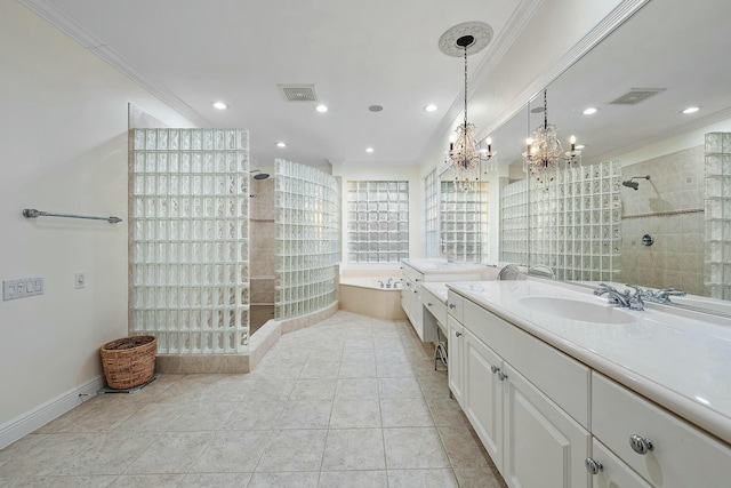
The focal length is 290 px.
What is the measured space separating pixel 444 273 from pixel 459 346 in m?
1.09

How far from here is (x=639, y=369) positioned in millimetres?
608

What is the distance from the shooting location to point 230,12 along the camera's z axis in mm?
1803

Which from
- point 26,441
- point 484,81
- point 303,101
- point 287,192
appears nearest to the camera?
point 26,441

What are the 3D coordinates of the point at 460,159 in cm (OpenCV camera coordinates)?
(79, -70, 237)

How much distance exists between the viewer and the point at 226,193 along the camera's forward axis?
2.47 meters

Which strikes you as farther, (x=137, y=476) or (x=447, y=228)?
(x=447, y=228)

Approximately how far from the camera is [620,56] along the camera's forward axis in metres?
1.19

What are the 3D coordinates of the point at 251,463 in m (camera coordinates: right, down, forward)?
(-0.57, 1.09, 1.43)

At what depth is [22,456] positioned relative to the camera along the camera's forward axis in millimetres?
1485

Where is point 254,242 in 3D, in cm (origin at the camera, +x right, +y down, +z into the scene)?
(-203, -2, 521)

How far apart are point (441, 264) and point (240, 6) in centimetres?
283

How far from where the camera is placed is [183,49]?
2164mm

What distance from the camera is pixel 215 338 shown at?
97.0 inches

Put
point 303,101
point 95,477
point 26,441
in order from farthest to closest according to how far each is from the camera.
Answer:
point 303,101 > point 26,441 > point 95,477

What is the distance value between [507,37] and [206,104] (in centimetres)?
284

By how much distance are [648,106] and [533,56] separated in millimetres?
839

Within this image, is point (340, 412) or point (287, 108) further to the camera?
point (287, 108)

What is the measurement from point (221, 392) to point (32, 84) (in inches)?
90.3

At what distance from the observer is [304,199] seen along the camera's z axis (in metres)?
3.69

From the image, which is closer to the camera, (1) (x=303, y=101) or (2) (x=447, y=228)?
(1) (x=303, y=101)

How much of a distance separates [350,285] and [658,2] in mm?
3881

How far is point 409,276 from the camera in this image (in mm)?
3422
